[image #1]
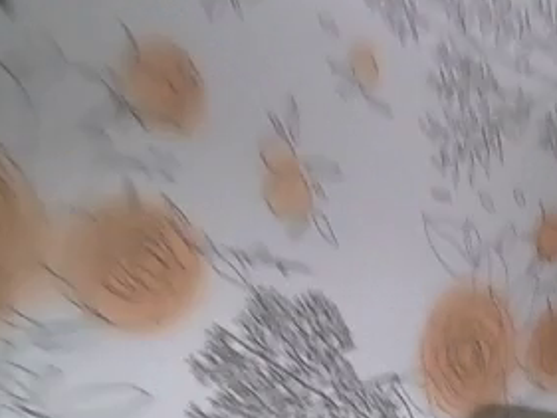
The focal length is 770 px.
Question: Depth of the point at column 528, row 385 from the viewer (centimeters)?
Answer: Its depth is about 23.8 cm.

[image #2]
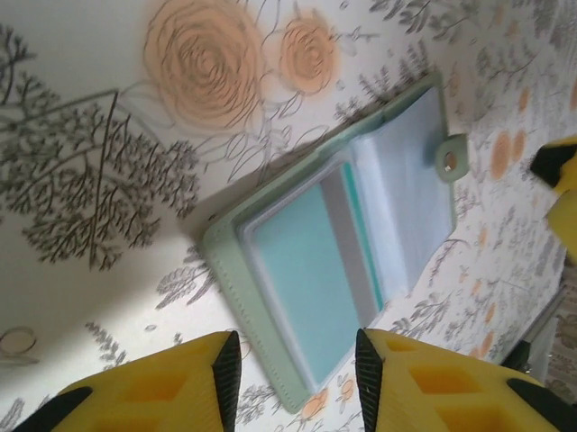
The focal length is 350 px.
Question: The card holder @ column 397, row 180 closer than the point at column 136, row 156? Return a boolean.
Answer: false

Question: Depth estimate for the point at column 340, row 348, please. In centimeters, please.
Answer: 16.8 cm.

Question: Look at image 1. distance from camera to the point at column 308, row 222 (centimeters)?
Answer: The depth is 19.7 cm.

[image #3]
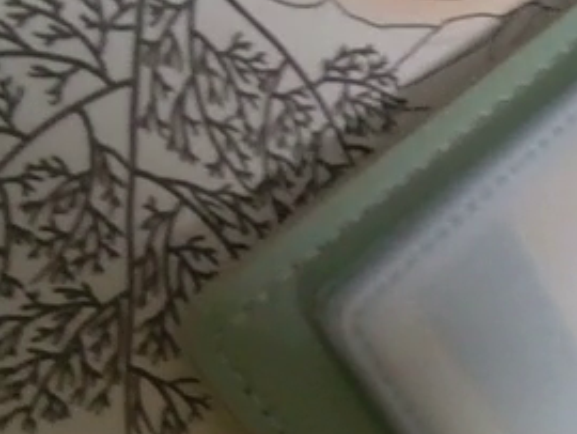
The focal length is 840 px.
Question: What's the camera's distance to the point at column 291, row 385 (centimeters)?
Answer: The depth is 8.3 cm.

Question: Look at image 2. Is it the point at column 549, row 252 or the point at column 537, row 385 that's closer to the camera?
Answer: The point at column 537, row 385 is closest.

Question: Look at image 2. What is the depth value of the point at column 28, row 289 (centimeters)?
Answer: Its depth is about 8.6 cm.

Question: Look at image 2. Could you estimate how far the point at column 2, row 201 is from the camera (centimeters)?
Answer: Roughly 8.0 cm.

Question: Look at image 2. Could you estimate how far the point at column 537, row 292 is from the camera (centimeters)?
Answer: The point at column 537, row 292 sits about 47.2 cm away.

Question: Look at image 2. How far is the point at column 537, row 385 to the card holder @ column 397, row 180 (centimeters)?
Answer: I get 12.2 cm.

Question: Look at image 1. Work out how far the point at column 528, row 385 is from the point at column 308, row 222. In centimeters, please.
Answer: They're about 9.9 cm apart.

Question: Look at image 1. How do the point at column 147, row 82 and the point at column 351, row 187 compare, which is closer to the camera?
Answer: The point at column 147, row 82 sits closer.

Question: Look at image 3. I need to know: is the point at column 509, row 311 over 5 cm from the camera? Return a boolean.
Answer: true

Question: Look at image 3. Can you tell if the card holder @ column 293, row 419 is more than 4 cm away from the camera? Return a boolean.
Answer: true

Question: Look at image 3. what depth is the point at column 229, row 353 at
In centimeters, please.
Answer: It's about 8.1 cm away.

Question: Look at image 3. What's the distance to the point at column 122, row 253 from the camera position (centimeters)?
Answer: Roughly 7.8 cm.

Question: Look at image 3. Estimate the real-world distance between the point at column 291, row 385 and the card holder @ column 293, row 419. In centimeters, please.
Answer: Somewhere around 0.4 cm.

